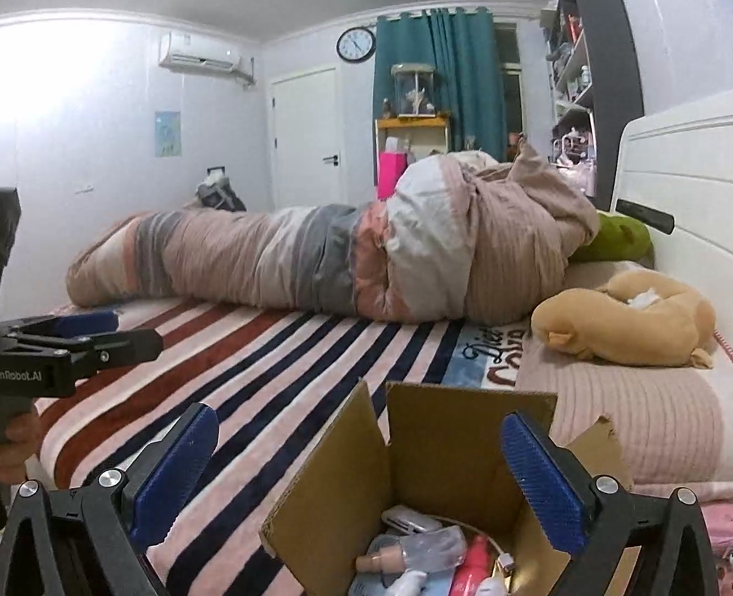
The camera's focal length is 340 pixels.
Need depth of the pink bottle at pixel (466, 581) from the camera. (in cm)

19.4cm

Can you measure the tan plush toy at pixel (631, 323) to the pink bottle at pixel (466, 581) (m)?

0.396m

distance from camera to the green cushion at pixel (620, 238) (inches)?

25.7in

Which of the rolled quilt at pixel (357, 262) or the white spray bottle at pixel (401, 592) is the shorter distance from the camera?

the white spray bottle

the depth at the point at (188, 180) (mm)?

2536mm

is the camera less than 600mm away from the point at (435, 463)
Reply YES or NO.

YES

